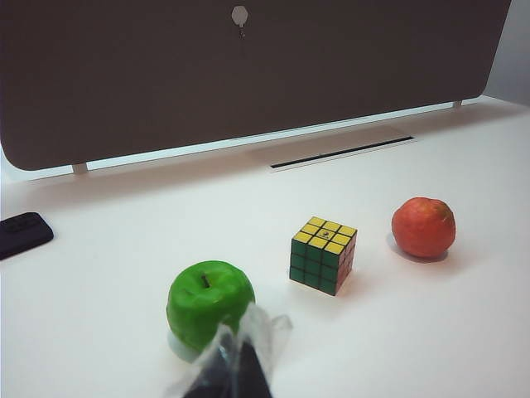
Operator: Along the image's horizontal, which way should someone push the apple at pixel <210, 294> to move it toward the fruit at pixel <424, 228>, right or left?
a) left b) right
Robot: b)
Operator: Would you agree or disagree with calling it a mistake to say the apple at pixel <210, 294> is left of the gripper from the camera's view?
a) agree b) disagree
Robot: b)
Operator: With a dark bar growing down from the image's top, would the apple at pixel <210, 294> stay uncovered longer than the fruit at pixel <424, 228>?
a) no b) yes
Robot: b)
